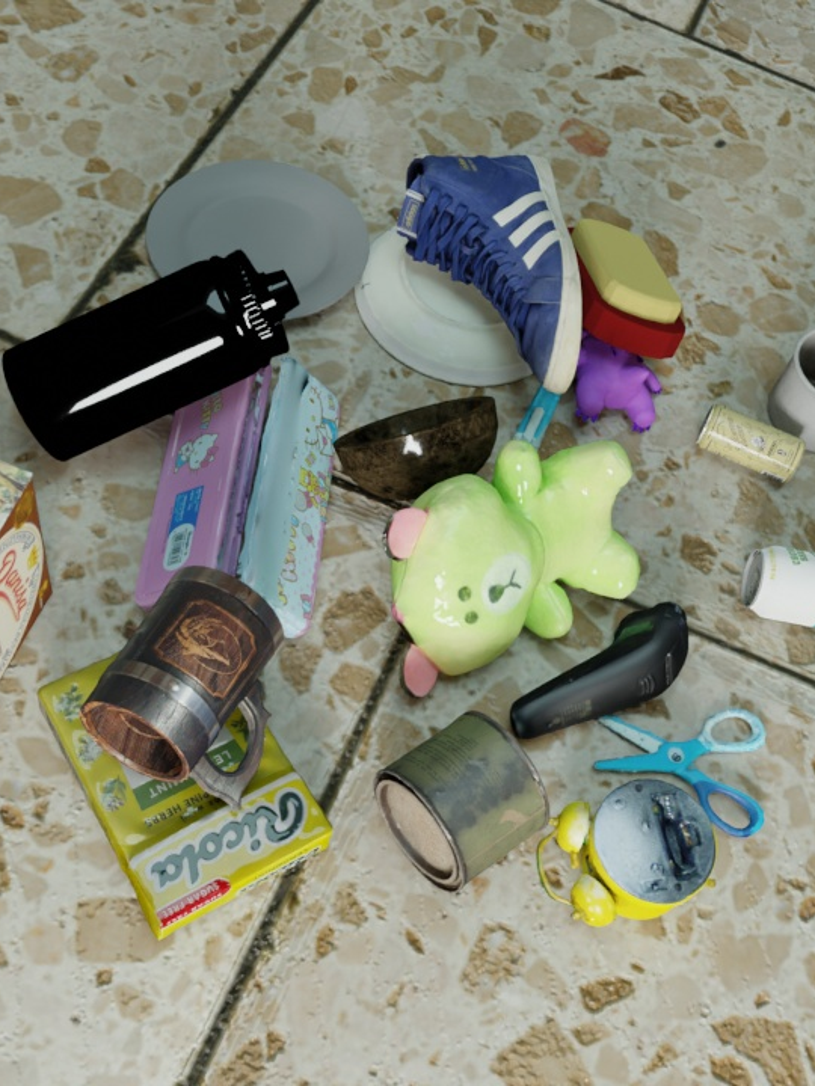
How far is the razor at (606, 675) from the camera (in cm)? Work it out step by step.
Edges: (517, 737), (684, 611)
True size parallel to the image plane ≈ 14.7 cm
Size in the image = √((684 - 517)² + (737 - 611)²) = 209 px
Focal length ≈ 1380 px
Distance from the camera = focal length × true size / size in the image = 1380 × 14.7 / 209 = 97.1 cm
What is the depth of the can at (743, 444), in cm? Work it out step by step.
Edges: (703, 423), (800, 463)
True size parallel to the image plane ≈ 8.4 cm
Size in the image = √((800 - 703)² + (463 - 423)²) = 105 px
Distance from the camera = focal length × true size / size in the image = 1380 × 8.4 / 105 = 110.4 cm
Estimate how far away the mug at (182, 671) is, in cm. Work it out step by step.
Edges: (257, 593), (145, 775)
True size parallel to the image plane ≈ 13.0 cm
Size in the image = √((257 - 145)² + (775 - 593)²) = 214 px
Distance from the camera = focal length × true size / size in the image = 1380 × 13.0 / 214 = 83.8 cm
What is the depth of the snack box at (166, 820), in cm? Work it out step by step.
Edges: (110, 657), (231, 897)
True size parallel to the image plane ≈ 16.9 cm
Size in the image = √((231 - 110)² + (897 - 657)²) = 269 px
Distance from the camera = focal length × true size / size in the image = 1380 × 16.9 / 269 = 86.7 cm
